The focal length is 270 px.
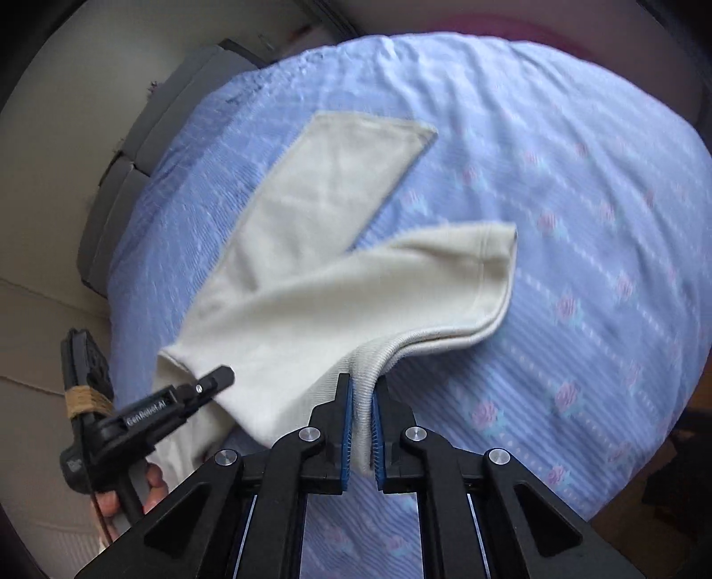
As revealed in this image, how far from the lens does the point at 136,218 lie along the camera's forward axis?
1.015 metres

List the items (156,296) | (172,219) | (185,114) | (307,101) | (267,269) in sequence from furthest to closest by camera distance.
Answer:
(185,114)
(172,219)
(156,296)
(307,101)
(267,269)

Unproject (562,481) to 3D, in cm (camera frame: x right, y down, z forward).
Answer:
(14.2, 12.4, 12.1)

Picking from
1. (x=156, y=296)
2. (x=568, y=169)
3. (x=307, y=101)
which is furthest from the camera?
(x=156, y=296)

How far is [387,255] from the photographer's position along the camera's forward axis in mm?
204

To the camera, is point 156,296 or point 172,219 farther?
point 172,219

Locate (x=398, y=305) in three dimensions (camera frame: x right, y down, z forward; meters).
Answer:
(0.027, 0.001, 0.196)

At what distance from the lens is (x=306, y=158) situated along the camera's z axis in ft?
1.107

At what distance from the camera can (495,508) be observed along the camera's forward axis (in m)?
0.048

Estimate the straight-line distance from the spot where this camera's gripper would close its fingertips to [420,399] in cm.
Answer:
8.5

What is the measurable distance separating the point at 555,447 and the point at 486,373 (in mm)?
78

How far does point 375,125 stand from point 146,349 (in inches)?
27.88

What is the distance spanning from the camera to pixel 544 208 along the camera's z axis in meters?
0.168

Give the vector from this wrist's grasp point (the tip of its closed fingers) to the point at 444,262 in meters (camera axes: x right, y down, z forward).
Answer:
(0.060, -0.066, 0.060)

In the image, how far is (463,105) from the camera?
0.226 metres

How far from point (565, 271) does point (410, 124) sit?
8.84 inches

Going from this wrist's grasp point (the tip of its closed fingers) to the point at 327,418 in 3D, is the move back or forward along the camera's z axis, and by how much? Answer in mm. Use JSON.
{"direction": "back", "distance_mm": 44}

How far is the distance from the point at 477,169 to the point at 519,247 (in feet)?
0.274

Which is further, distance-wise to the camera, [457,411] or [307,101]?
[307,101]

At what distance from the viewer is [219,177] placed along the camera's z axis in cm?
51.6

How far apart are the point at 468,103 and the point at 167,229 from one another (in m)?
0.823

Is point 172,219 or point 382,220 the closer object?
point 382,220

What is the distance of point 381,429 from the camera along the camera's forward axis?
8.0 centimetres

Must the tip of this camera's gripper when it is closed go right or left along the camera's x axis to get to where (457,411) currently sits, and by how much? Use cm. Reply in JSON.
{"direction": "right", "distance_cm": 6.8}

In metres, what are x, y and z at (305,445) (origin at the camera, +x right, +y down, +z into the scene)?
(-0.016, 0.040, 0.070)

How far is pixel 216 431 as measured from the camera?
0.290 m

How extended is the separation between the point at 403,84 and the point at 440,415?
1.299ft
